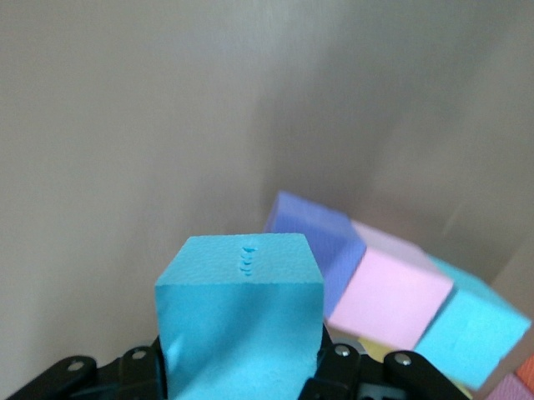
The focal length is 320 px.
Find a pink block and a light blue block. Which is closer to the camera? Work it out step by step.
Pink block: pixel (395, 292), depth ≈ 20.8 cm
Light blue block: pixel (239, 296), depth ≈ 11.4 cm
Depths: 11.4 < 20.8
Closer to the camera: light blue block
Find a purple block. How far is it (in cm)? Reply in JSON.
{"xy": [338, 249], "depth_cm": 20.1}
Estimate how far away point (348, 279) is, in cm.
20.7
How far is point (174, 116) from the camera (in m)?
0.24
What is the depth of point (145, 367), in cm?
10.4
